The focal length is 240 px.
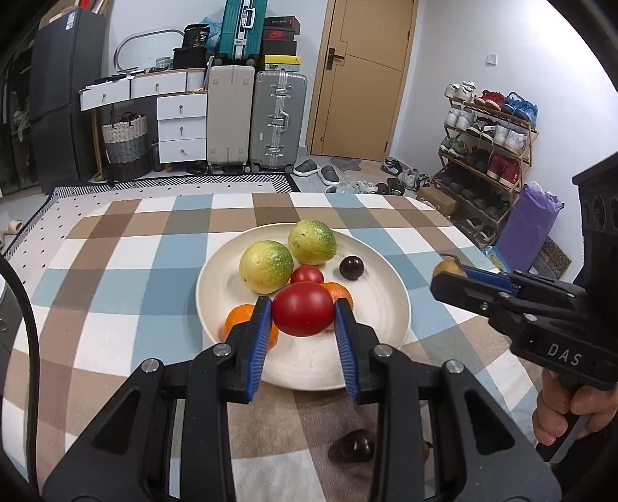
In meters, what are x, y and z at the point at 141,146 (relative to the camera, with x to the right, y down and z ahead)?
(-1.294, -0.799, 1.413)

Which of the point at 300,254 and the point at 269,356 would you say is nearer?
the point at 269,356

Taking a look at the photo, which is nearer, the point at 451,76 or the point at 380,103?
the point at 451,76

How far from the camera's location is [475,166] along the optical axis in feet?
4.624

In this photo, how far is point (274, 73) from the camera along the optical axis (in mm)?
1333

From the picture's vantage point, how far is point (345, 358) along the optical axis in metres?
0.090

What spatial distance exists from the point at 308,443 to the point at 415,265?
0.299 m

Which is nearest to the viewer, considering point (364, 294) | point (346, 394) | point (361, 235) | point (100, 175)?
point (346, 394)

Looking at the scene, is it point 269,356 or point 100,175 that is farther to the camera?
point 100,175

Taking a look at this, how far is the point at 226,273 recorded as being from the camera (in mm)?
269

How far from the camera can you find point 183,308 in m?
0.233

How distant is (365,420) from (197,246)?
0.966 feet

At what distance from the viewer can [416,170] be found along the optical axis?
85.34 inches

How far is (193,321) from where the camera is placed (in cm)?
22.4

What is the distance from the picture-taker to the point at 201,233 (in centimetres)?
33.6

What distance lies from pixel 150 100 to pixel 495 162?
2.606m

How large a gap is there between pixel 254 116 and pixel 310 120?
82.2cm

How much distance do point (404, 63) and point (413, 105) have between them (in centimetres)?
50.9

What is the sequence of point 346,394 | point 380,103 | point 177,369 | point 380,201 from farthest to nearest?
point 380,103 → point 380,201 → point 346,394 → point 177,369

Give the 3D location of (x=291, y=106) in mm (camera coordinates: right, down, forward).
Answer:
(-118, -1034, 1515)

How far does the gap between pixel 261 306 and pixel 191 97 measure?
1.796 meters

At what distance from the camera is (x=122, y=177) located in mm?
1461

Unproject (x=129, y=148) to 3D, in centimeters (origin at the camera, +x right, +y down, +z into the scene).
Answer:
(-135.8, -76.3, 133.6)
